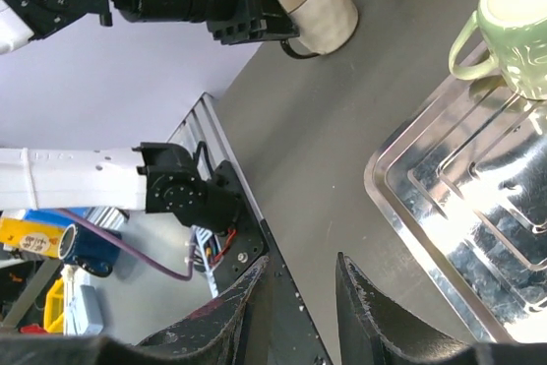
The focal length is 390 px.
[request] side-to-side offset of the mug at (316, 1) from fingertips
[reply] Just about 7 millimetres to the right.
